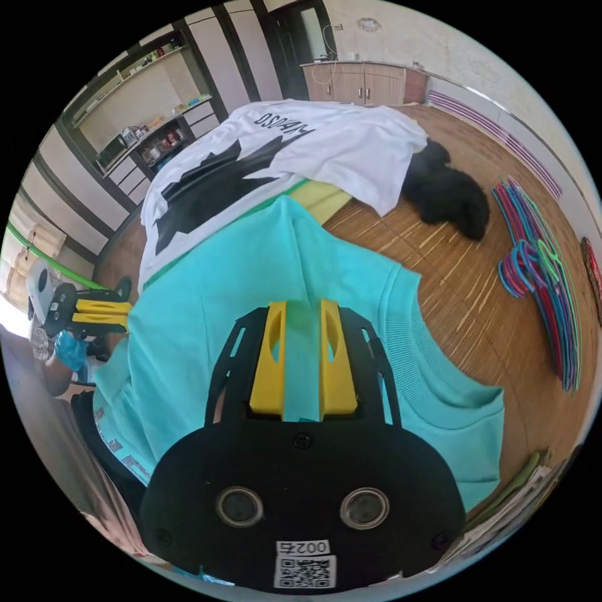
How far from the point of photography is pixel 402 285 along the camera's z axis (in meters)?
0.188

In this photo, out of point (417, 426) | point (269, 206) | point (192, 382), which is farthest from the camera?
point (269, 206)

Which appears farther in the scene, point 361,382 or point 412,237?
point 412,237

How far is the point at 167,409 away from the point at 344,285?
0.292 m

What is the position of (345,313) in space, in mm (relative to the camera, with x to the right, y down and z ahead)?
(26, 6, 103)

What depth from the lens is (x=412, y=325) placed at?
0.598 ft

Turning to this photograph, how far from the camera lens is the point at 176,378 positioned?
18.1 cm

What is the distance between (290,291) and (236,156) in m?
0.347

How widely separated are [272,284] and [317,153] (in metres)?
0.218

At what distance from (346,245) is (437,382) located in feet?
0.696

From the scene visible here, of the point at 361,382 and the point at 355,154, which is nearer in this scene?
the point at 361,382

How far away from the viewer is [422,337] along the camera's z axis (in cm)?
18.1

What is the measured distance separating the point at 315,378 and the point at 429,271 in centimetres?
22.0

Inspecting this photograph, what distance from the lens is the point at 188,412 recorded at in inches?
6.65

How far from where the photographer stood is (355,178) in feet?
0.756

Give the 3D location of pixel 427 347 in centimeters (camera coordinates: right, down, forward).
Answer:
(15.2, 5.3, 17.6)

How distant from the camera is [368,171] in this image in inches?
9.01

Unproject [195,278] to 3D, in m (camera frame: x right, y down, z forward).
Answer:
(-0.138, -0.033, 0.202)

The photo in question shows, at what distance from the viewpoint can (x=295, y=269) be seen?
0.212 m

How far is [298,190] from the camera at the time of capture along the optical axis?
23.8 cm

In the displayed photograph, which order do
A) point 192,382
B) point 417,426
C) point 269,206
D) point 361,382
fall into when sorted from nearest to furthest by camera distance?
point 361,382, point 417,426, point 192,382, point 269,206

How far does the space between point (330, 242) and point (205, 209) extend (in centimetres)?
20.2

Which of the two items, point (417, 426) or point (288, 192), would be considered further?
point (288, 192)
